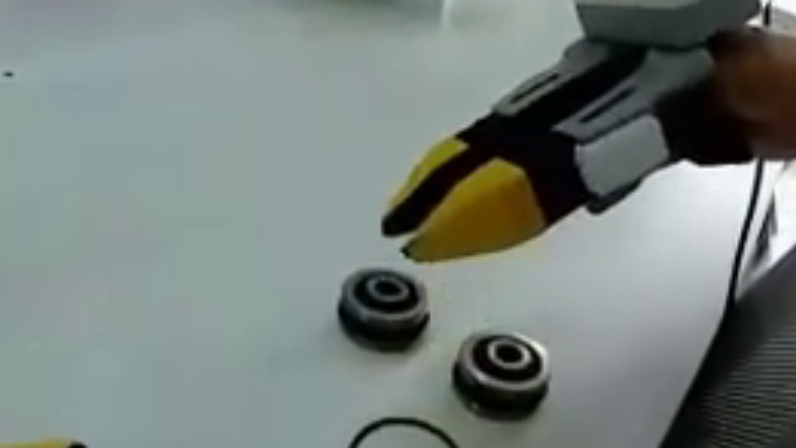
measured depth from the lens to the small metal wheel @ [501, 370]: 26.5 centimetres
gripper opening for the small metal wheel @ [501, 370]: 4.1 centimetres
